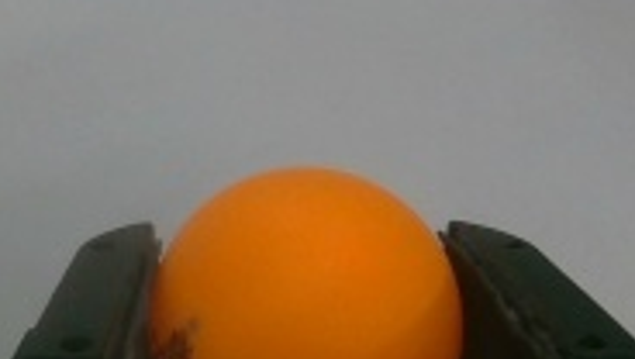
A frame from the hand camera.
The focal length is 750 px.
Q: I'd like to know the distance between the ball at [301, 322] and the spot at pixel [43, 119]. (Unit: inches) Roughly is fine. Format: JSON
A: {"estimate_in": 7}
Q: Which one is closer up, the spot at pixel [571, 77] or the ball at [301, 322]? Format: JSON
A: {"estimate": "ball at [301, 322]"}
Q: Estimate depth: the spot at pixel [305, 77]. (Unit: inches) Roughly is fine. Format: JSON
A: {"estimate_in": 10}
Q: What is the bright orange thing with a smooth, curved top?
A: It looks like an orange ball.
Q: how far away is the spot at pixel [43, 119] from the camera in this shot
(Unit: inches) Roughly is fine. Format: JSON
A: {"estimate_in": 9}
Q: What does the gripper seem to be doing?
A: Gripping a round object
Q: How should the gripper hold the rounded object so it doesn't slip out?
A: Squeeze gently and evenly from both sides
